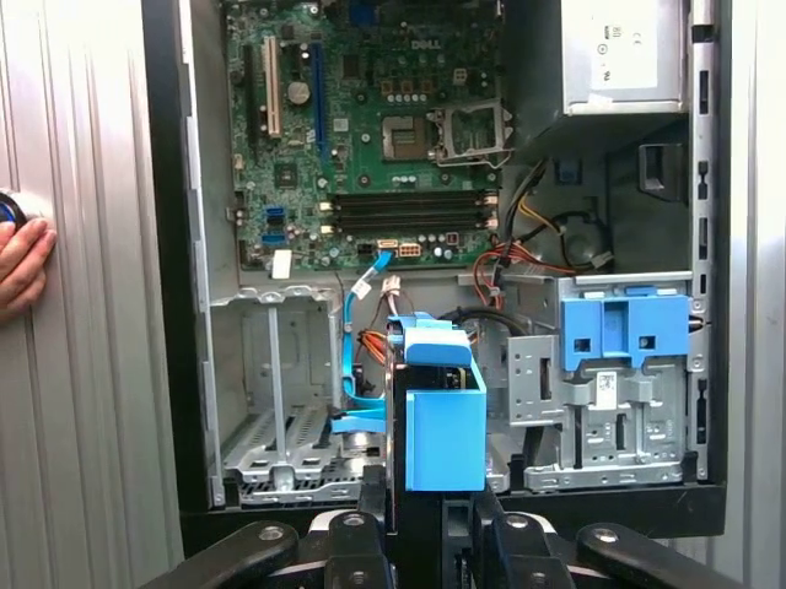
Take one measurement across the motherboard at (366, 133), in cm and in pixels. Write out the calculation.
Actual span: about 24.8 cm
Opposite edges: (232, 137), (510, 129)
Span in the image = sqrt((510 - 232)^2 + (137 - 129)^2) = 278 px
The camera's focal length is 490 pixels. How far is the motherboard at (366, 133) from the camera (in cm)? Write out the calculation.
Distance = focal length * actual span / span in the image = 490 * 24.8 / 278 = 43.7 cm
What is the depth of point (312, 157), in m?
0.44
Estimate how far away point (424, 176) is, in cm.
44.9
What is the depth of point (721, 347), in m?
0.31
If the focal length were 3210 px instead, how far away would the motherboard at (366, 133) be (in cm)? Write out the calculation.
Distance = focal length * actual span / span in the image = 3210 * 24.8 / 278 = 286.4 cm
